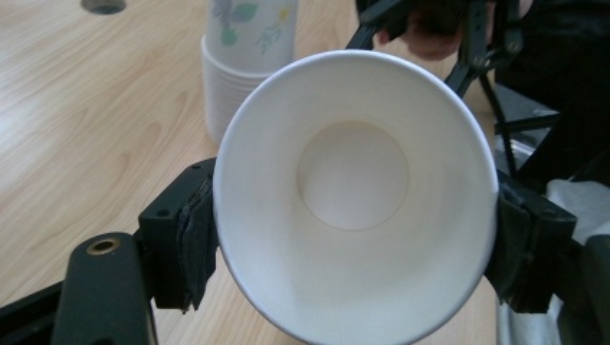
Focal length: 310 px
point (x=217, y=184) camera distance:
8.4 centimetres
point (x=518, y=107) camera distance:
153.7 centimetres
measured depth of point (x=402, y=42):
47.4 centimetres
